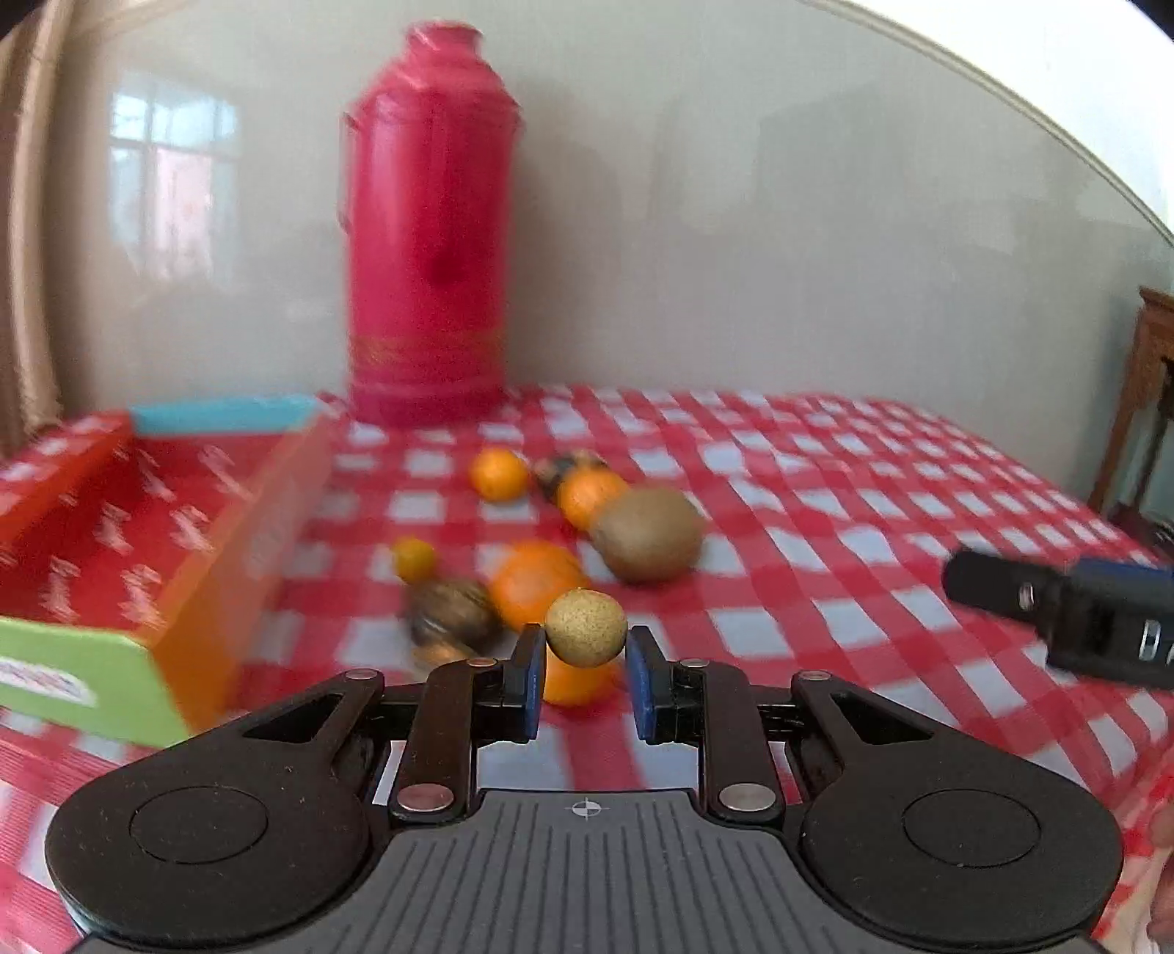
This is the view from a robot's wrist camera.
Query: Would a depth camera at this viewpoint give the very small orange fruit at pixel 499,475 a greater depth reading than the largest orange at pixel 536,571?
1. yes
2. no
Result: 1. yes
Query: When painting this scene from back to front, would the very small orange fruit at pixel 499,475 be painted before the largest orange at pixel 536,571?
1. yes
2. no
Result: 1. yes
